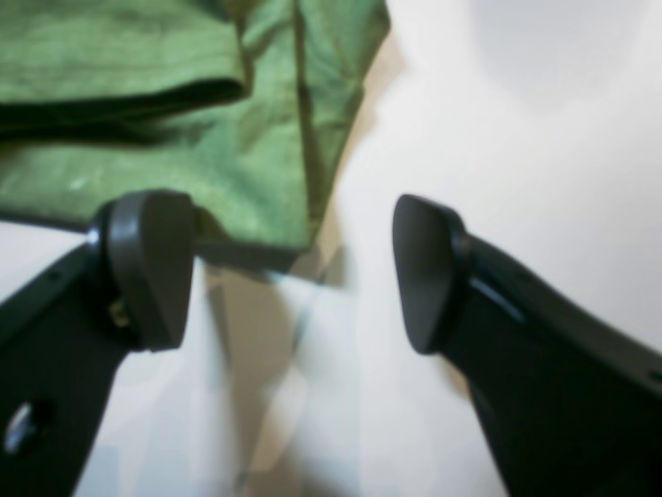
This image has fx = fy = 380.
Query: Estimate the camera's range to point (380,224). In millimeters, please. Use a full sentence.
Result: From the lens, point (380,224) is about 137 millimeters away.
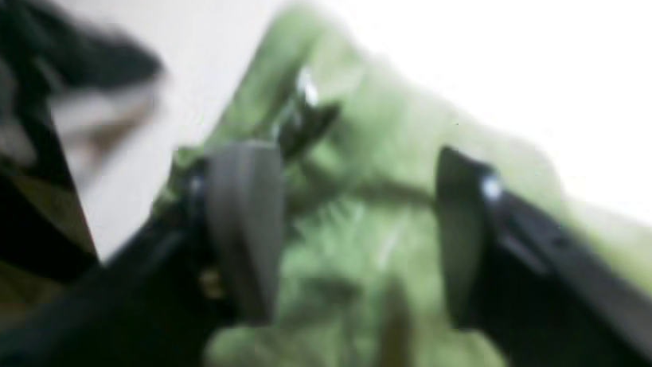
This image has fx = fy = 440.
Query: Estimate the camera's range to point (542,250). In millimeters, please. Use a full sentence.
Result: From the lens, point (542,250) is about 72 millimeters away.
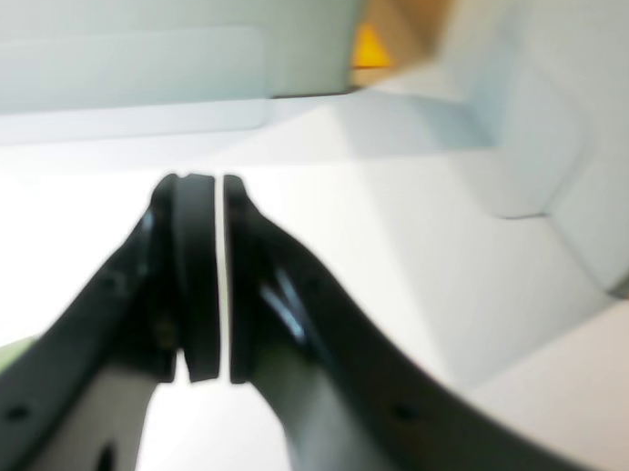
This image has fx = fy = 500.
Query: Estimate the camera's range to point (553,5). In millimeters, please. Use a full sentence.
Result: From the lens, point (553,5) is about 508 millimeters away.
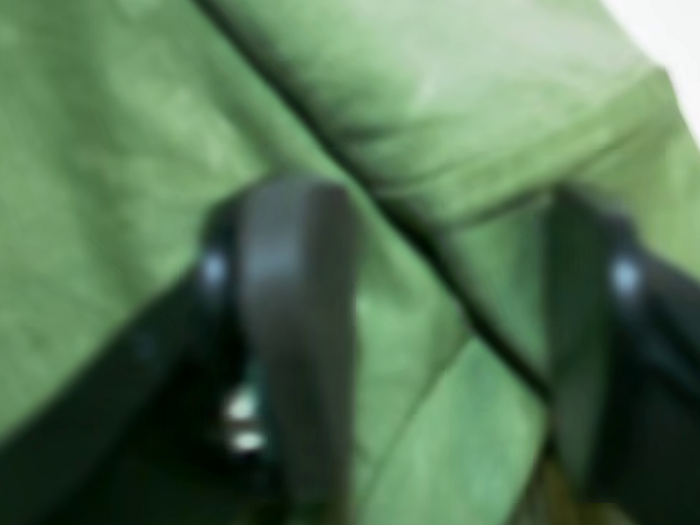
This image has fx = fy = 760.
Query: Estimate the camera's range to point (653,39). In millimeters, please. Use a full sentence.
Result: From the lens, point (653,39) is about 156 millimeters away.
